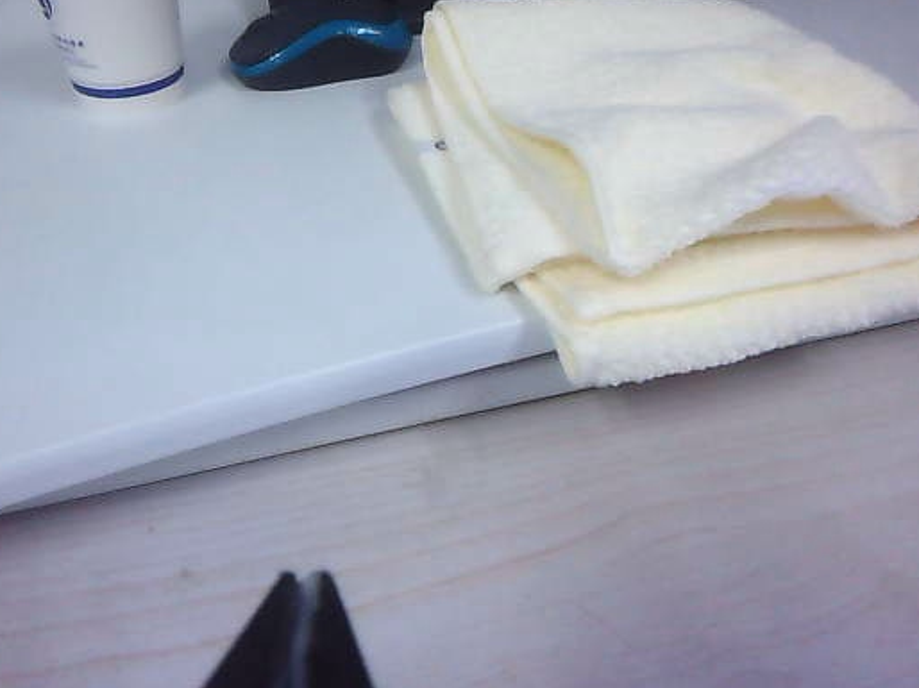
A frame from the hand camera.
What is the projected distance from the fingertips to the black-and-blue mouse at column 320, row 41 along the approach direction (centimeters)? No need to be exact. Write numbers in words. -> thirty-four centimetres
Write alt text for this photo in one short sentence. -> A folded cream towel lies near a cup and a computer mouse, with a dark gripper in the foreground.
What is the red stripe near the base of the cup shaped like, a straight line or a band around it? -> The stripe is blue, and it's a band.
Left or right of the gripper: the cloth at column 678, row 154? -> right
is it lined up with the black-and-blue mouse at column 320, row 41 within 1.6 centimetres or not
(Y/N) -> N
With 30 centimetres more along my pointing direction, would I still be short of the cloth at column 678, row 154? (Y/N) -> N
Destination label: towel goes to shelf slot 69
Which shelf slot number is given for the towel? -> Slot 69
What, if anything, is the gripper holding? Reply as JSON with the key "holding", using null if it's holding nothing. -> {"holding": null}
